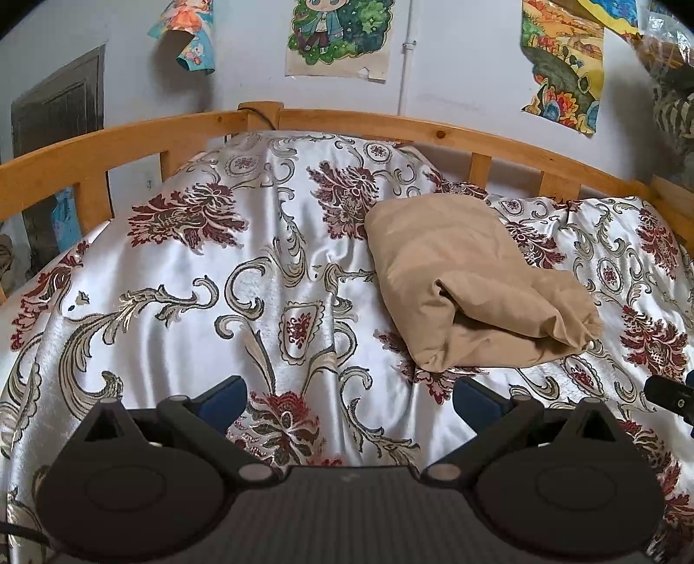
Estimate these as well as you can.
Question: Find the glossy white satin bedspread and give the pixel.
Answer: x=182, y=278

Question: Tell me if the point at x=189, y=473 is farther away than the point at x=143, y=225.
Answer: nope

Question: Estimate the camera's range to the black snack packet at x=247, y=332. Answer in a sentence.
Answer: This photo doesn't show any black snack packet.

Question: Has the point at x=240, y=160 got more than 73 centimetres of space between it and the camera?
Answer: nope

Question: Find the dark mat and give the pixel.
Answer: I don't see a dark mat.

